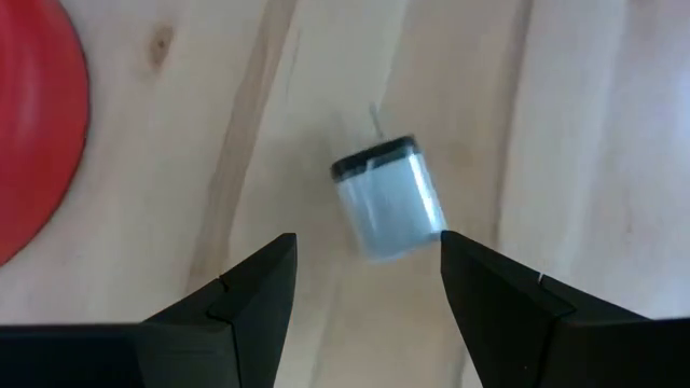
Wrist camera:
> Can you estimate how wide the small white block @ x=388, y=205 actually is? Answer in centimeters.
2.9 cm
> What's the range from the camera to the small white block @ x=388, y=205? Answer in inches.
4.4 in
